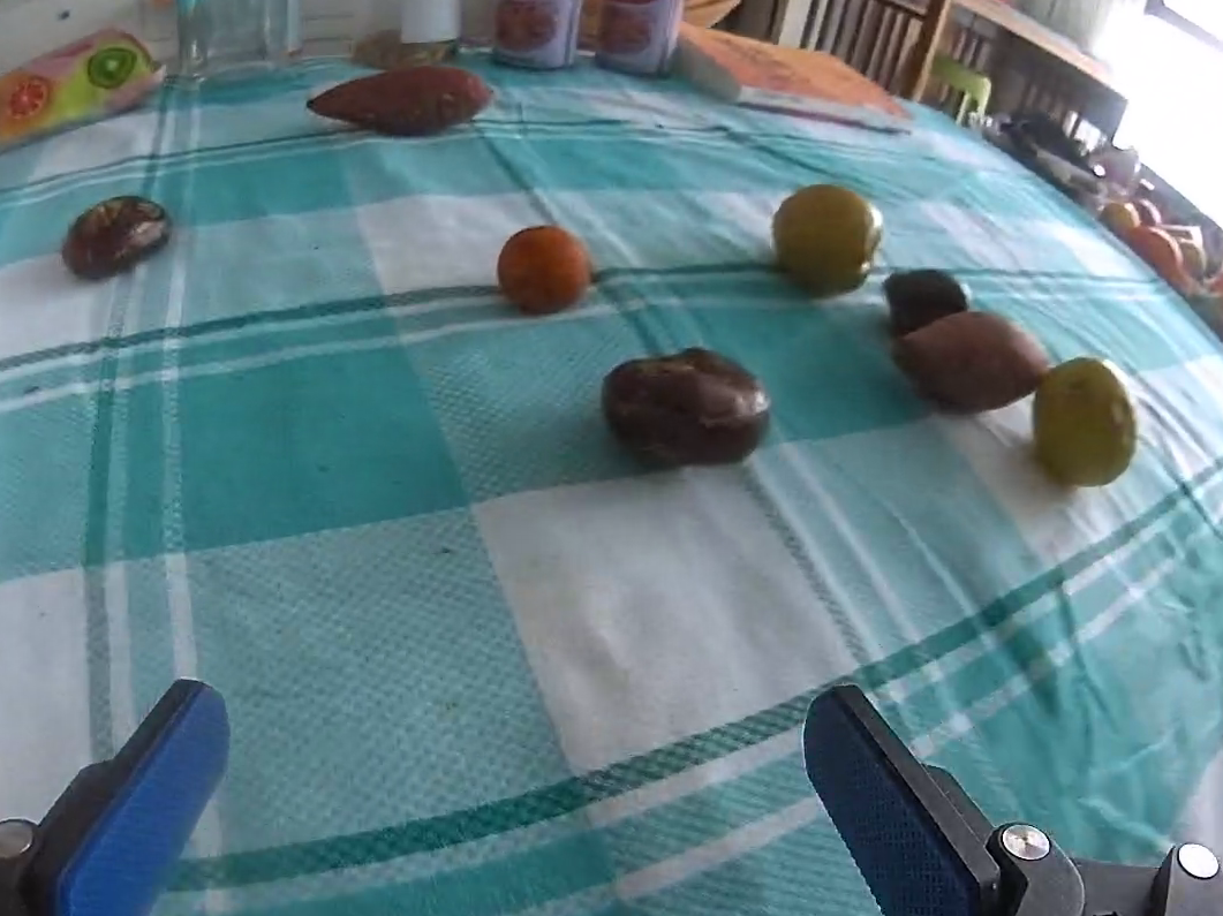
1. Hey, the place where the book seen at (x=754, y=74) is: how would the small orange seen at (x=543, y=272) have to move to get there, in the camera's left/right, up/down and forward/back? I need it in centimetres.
18.2cm to the right / 25.3cm up / 23.7cm forward.
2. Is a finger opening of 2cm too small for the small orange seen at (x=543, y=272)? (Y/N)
Y.
